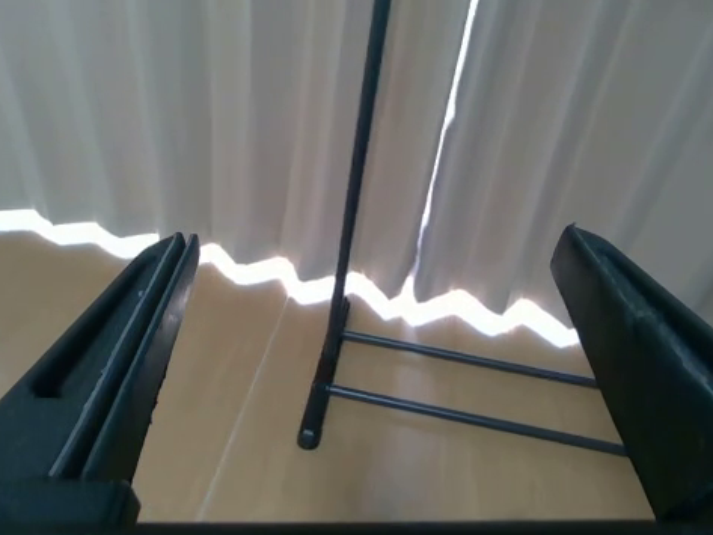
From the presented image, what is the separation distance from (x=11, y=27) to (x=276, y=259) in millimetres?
738

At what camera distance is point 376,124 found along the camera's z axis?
0.99 meters

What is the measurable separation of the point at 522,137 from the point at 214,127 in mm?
633

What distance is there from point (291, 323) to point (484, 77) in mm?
627

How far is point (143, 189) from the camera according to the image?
3.736 ft

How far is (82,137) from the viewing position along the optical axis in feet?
3.56

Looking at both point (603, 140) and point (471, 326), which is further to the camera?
point (471, 326)

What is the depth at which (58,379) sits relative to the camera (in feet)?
0.41

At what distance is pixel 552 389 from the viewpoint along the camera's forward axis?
1027 millimetres

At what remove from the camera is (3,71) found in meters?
1.03

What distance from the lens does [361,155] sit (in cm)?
74.8

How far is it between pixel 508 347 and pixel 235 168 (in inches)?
28.85

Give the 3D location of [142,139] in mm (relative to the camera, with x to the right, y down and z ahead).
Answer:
(-482, -287, 1066)

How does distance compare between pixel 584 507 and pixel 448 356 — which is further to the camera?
pixel 448 356

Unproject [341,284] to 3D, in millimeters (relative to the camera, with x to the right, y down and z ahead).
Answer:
(-32, 29, 881)

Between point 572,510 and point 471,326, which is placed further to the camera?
point 471,326

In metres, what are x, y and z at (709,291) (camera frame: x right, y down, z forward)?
(0.748, 0.051, 1.065)

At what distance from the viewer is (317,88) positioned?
37.05 inches

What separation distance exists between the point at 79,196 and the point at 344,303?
71.5 centimetres

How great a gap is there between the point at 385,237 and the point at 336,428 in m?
0.44

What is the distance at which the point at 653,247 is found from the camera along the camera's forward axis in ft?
3.41
